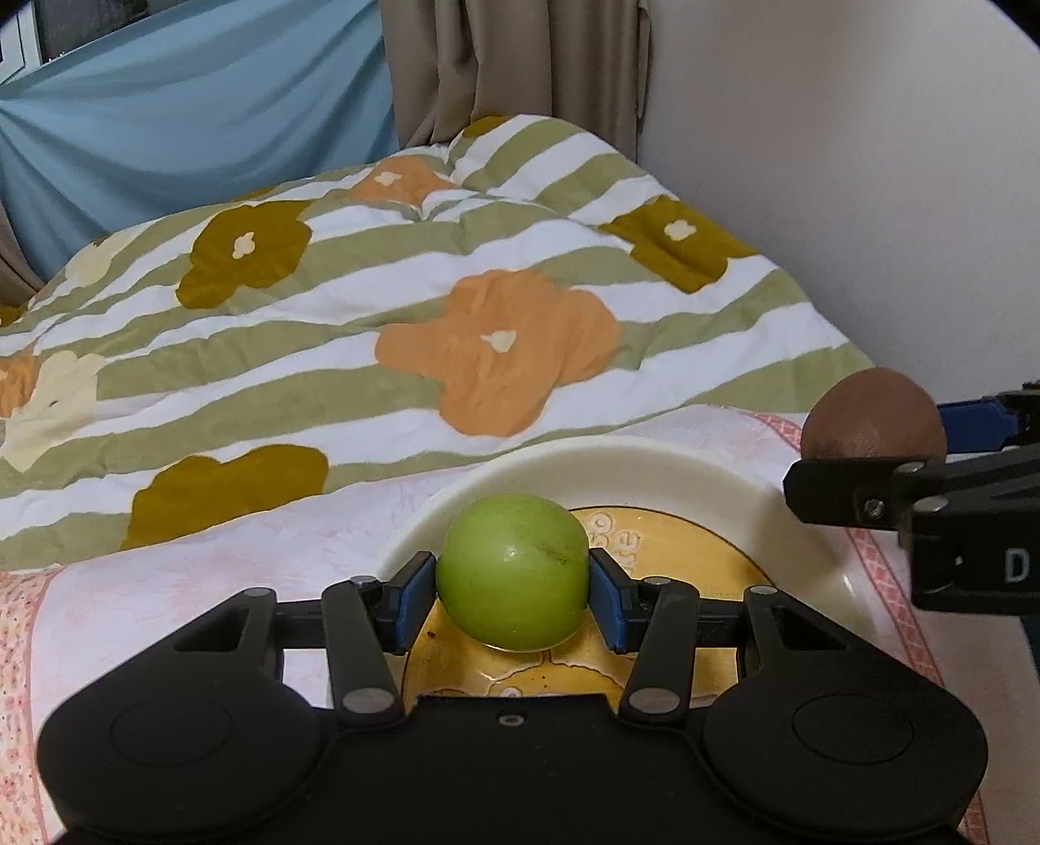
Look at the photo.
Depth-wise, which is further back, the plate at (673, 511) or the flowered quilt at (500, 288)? The flowered quilt
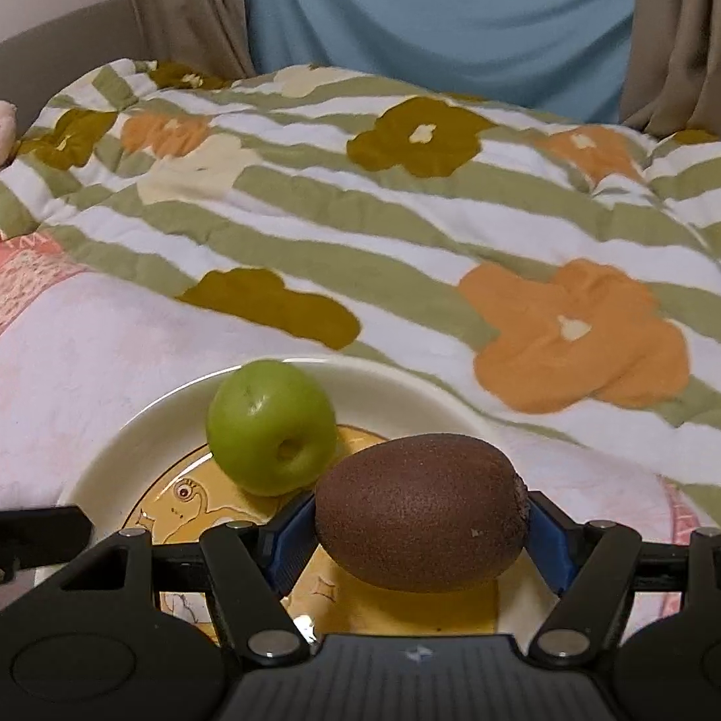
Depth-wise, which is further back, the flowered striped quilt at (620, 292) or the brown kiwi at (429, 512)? The flowered striped quilt
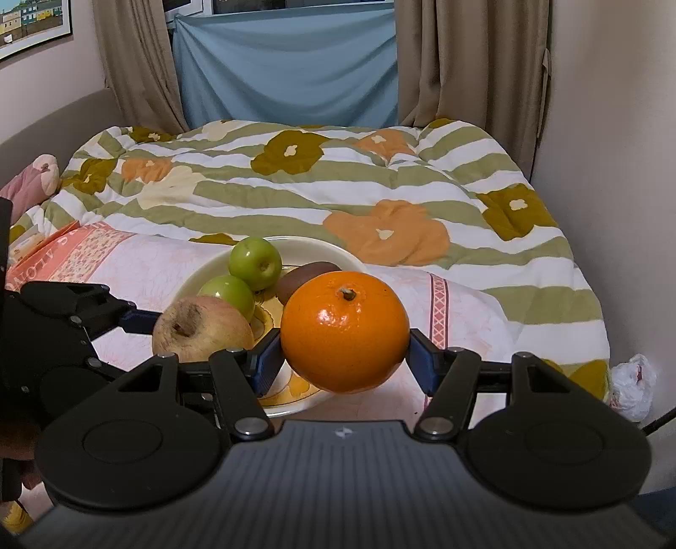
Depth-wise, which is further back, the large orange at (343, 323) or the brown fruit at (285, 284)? The brown fruit
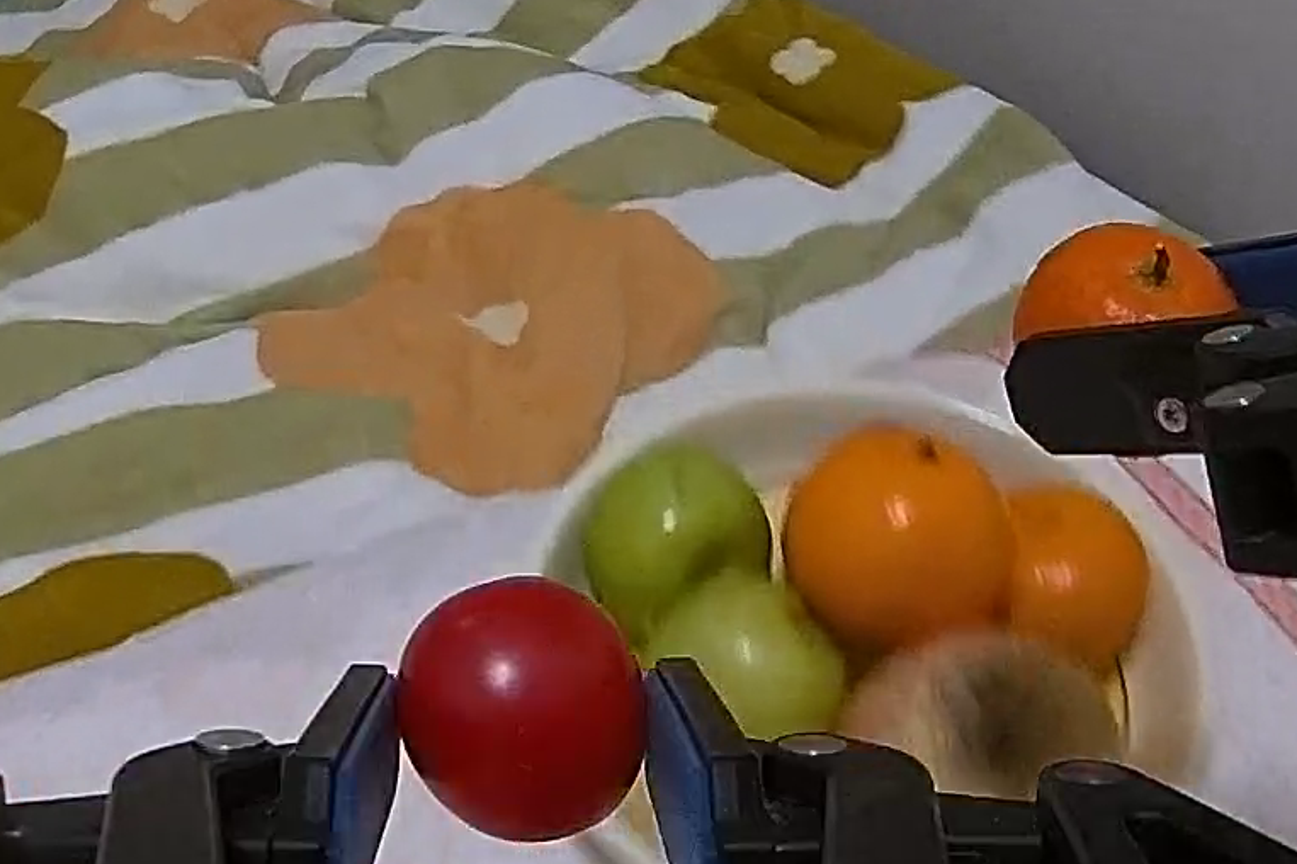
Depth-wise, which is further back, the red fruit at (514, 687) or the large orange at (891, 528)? The large orange
